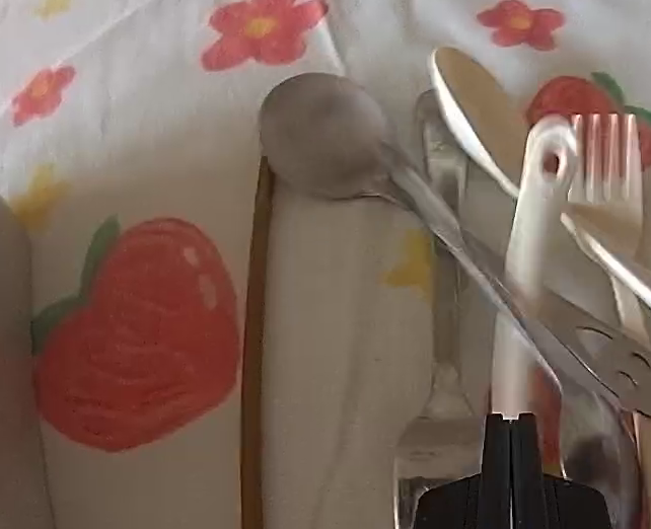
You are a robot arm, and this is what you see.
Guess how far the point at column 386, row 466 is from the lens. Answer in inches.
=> About 6.2 inches
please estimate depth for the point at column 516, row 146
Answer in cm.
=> About 18.8 centimetres
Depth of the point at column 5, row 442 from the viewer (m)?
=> About 0.161 metres
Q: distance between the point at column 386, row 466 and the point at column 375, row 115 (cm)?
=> About 11.4 centimetres
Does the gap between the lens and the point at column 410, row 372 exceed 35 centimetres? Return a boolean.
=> False
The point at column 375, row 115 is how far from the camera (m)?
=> About 0.207 metres
